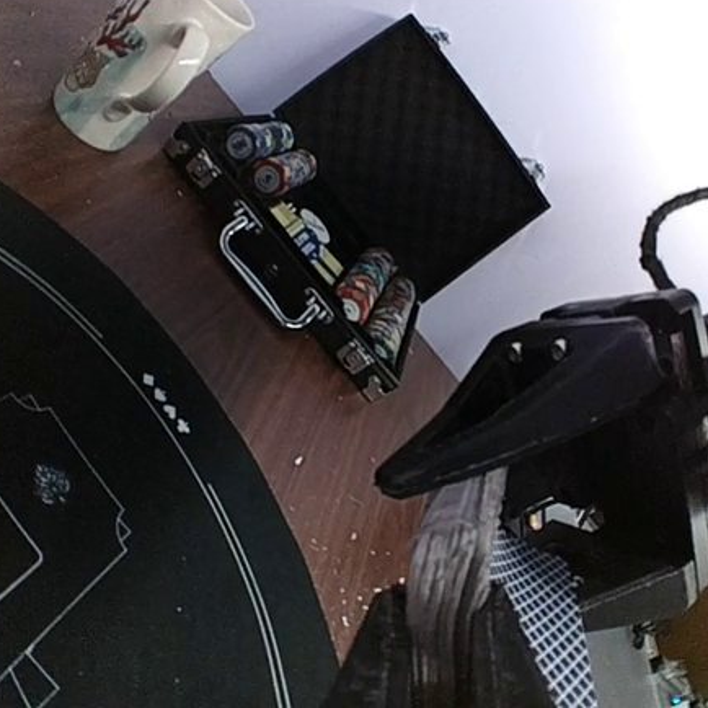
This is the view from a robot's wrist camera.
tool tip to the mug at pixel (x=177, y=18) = 0.346 metres
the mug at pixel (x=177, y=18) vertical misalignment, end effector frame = up: 0.147 metres
